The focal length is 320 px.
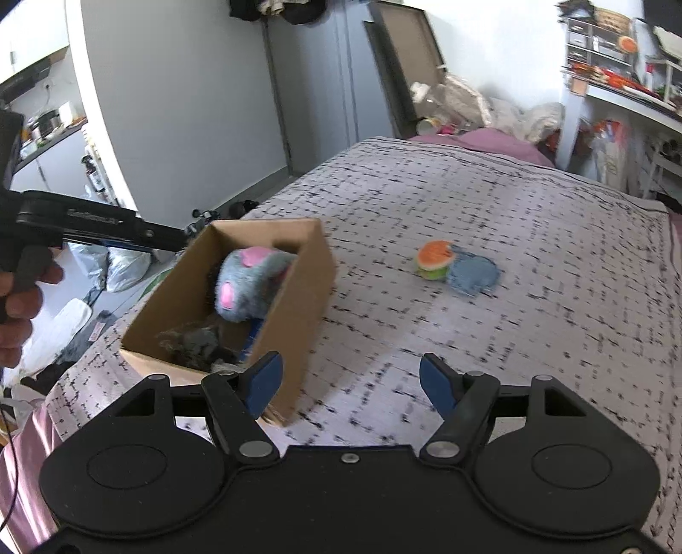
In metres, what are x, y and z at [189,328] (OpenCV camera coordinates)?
(-0.173, 0.052, 0.310)

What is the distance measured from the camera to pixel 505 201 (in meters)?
0.501

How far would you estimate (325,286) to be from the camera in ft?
1.144

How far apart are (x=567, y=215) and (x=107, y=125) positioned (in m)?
1.490

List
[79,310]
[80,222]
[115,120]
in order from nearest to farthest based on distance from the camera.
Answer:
[80,222] → [115,120] → [79,310]

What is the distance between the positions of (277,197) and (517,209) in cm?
43.6

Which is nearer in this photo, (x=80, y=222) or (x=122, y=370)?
(x=80, y=222)

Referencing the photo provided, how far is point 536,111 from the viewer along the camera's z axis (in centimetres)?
71.8

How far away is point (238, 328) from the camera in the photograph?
0.329m

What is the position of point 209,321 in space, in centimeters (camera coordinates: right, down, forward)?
(-17.1, 5.0, 36.0)

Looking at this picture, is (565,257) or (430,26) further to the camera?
(430,26)

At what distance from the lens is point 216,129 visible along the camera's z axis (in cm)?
132.1

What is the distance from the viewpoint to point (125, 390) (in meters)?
0.302

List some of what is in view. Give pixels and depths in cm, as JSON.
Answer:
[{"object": "patterned bedspread", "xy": [512, 341], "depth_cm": 29.0}, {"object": "burger plush", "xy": [435, 258], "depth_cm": 36.5}, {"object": "cardboard box", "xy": [299, 298], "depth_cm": 28.8}]

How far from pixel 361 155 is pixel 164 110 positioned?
3.305ft

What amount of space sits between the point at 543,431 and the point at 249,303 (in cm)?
29.1

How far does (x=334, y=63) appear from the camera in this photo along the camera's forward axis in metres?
1.224

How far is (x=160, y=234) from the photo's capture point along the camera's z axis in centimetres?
19.6
